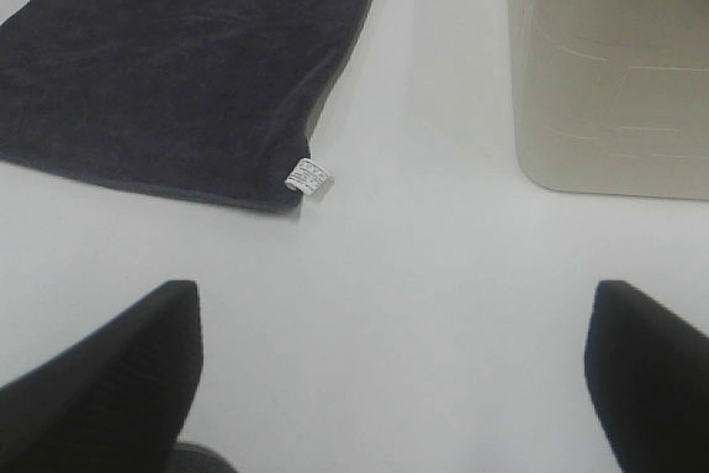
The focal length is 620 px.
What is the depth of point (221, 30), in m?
0.544
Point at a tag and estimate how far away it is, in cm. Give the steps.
Location: (310, 179)
Opposite edges: (297, 190), (317, 164)
Size in pixels = √((317 - 297)² + (190 - 164)²) = 33 px
Physical size ≈ 2.4 cm
Depth = focal length × physical size / size in pixels = 620 × 2.4 / 33 = 45.1 cm
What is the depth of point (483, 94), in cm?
49.6
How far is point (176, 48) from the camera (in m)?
0.528
